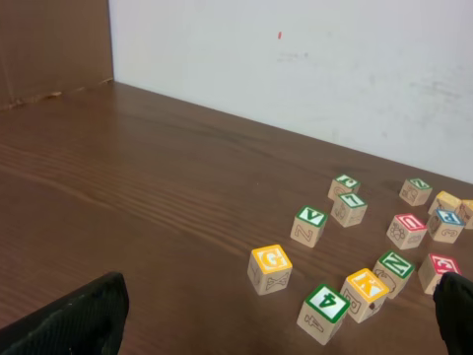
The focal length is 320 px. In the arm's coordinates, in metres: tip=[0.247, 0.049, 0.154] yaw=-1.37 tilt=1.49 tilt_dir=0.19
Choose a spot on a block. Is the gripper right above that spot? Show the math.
Block: pixel (326, 305)
Where the gripper would land: below the picture
Offset right in the picture ≈ 0.068 m
Offset up in the picture ≈ 0.107 m
Picture right, in the arm's axes = (cos(yaw), sin(yaw)) = (cos(-1.37), sin(-1.37)) = (0.199, -0.980)
Picture up, in the arm's axes = (-sin(yaw), cos(yaw)) = (0.980, 0.199)
Move = offset right × picture right + offset up × picture up = 0.068 × (0.199, -0.980) + 0.107 × (0.980, 0.199) = (0.118, -0.045) m
Goal = tip + move = (0.247, 0.049) + (0.118, -0.045) = (0.365, 0.004) m
Length of the move = √(0.118² + (-0.045)²) = 0.126 m
Lined up (within 0.02 m)? 0.126 ≥ 0.02, so no
